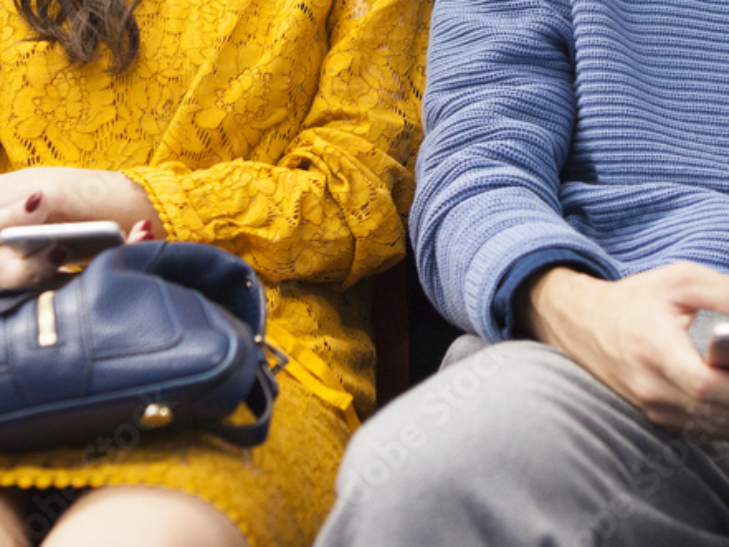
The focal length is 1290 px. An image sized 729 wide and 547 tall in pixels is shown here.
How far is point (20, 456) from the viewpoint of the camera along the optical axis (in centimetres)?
106

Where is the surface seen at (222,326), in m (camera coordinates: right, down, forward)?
(-0.11, 0.04, 1.00)

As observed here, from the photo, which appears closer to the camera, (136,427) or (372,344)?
(136,427)

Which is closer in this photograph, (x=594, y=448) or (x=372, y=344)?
(x=594, y=448)

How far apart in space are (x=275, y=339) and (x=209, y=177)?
0.18 metres

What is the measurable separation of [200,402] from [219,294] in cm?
12

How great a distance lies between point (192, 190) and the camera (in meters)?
1.29

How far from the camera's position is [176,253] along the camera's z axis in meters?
1.06

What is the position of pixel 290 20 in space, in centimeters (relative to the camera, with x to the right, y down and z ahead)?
(-8, -28, 143)

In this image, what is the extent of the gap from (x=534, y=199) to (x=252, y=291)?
0.86 feet

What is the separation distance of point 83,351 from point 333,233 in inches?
15.6

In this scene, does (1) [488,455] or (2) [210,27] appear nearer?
(1) [488,455]

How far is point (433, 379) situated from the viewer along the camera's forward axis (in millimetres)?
1008

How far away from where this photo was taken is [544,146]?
4.00ft

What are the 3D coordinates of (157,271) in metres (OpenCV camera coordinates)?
(-0.16, 0.00, 1.05)

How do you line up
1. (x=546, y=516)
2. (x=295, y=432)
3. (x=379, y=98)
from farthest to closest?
(x=379, y=98) > (x=295, y=432) > (x=546, y=516)

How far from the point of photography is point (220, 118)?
4.59ft

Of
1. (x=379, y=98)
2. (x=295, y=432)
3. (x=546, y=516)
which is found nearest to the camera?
(x=546, y=516)

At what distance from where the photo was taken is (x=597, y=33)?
49.7 inches

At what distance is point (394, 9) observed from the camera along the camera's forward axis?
146 cm

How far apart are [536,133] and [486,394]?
34 cm

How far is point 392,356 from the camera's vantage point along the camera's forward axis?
5.29 feet

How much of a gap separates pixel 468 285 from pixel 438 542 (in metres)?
0.32
